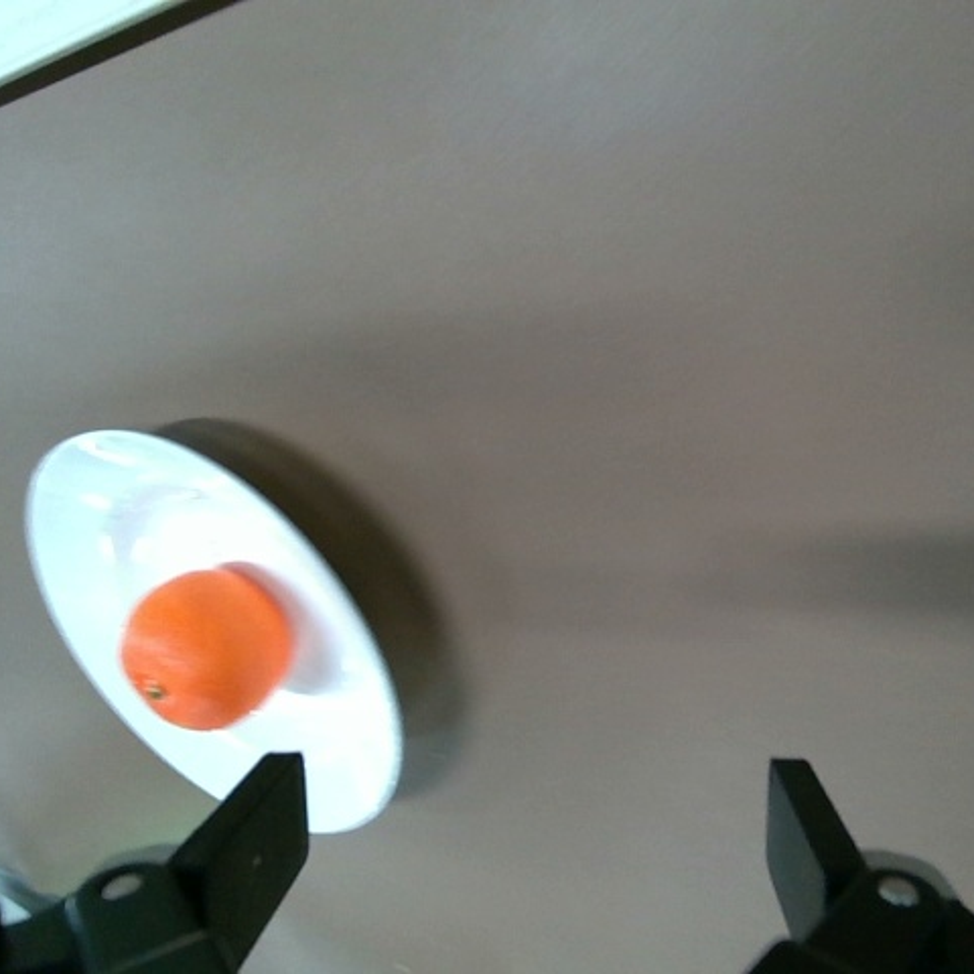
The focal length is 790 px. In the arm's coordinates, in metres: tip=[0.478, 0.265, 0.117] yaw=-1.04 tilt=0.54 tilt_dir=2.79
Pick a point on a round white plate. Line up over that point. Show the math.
Round white plate: at (106, 510)
Where the gripper would land: (708, 529)
Gap right in the picture ≈ -0.292 m
Gap up in the picture ≈ -0.044 m (measured in the arm's xy plane; from this camera angle, the point appears above the landing spot)
Picture right, in the arm's axes = (cos(yaw), sin(yaw)) = (cos(-1.04), sin(-1.04)) = (0.506, -0.862)
Picture up, in the arm's axes = (-sin(yaw), cos(yaw)) = (0.862, 0.506)
Move = gap right * picture right + gap up * picture up = -0.292 * (0.506, -0.862) + (-0.044) * (0.862, 0.506) = (-0.186, 0.229) m
New position = tip + move = (0.478, 0.265) + (-0.186, 0.229) = (0.292, 0.494) m
Distance to move = sqrt((-0.186)^2 + 0.229^2) = 0.295 m
Lined up to begin with (within 0.02 m)? 0.295 >= 0.02, so no
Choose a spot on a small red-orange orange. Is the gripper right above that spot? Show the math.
Small red-orange orange: at (203, 644)
Where the gripper would land: (708, 529)
Gap right in the picture ≈ -0.206 m
Gap up in the picture ≈ -0.078 m
Picture right, in the arm's axes = (cos(yaw), sin(yaw)) = (cos(-1.04), sin(-1.04)) = (0.506, -0.862)
Picture up, in the arm's axes = (-sin(yaw), cos(yaw)) = (0.862, 0.506)
Move = gap right * picture right + gap up * picture up = -0.206 * (0.506, -0.862) + (-0.078) * (0.862, 0.506) = (-0.171, 0.138) m
New position = tip + move = (0.478, 0.265) + (-0.171, 0.138) = (0.307, 0.403) m
Distance to move = sqrt((-0.171)^2 + 0.138^2) = 0.220 m
Lined up (within 0.02 m)? 0.220 >= 0.02, so no
